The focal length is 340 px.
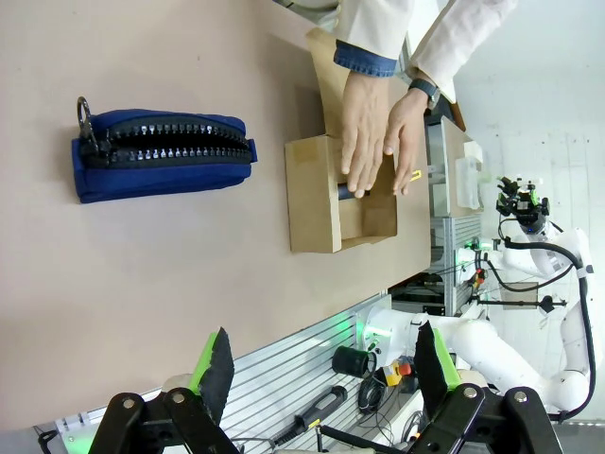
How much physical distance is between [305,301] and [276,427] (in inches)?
14.90

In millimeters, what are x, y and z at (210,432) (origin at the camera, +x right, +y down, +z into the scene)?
(-25, 54, 80)

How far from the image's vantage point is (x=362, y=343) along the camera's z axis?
1.002 metres

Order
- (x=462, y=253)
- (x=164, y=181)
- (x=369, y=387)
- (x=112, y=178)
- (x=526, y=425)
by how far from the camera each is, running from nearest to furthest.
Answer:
(x=526, y=425), (x=112, y=178), (x=164, y=181), (x=369, y=387), (x=462, y=253)

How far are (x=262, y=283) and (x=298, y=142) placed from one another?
231 mm

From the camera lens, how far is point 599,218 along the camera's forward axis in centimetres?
230.7

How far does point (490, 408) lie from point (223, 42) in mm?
531

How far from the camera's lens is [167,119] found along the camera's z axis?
11.47 inches

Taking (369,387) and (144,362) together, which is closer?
(144,362)

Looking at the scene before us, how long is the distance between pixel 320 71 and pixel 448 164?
5.074 feet

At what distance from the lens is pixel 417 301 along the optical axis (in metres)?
2.274

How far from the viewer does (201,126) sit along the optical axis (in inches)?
12.45

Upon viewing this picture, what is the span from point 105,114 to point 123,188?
0.071 meters

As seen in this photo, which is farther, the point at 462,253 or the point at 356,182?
the point at 462,253

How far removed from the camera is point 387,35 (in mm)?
406

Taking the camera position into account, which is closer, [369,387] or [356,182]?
[356,182]

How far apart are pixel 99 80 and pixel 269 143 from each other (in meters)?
0.283

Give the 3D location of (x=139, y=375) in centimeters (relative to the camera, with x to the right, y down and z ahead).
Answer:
(-20.0, 17.4, 35.9)

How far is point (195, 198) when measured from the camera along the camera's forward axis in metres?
0.429

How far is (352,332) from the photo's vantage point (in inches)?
38.57

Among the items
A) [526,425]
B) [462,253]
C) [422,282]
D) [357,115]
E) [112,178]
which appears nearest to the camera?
[526,425]

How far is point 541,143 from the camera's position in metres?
2.580

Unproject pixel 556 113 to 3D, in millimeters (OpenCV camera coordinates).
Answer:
(2339, -1103, 2414)
